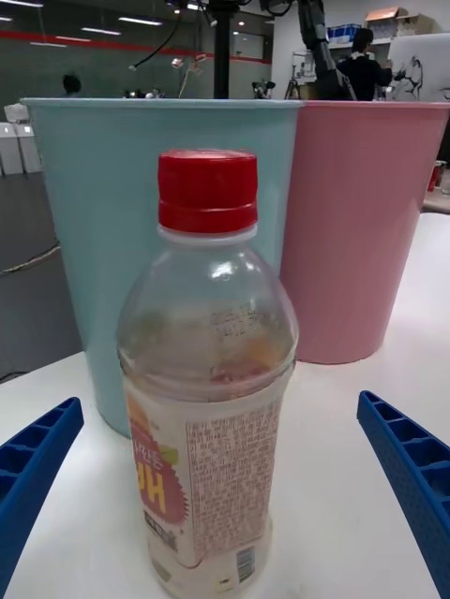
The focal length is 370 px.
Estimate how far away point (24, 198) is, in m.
4.324
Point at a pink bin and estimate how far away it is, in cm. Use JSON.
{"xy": [356, 194], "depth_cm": 26.9}
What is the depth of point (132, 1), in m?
6.191
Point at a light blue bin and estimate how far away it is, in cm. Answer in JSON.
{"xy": [100, 173], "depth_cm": 17.1}
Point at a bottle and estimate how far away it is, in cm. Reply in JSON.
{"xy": [206, 354], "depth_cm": 11.1}
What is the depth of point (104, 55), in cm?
615.8
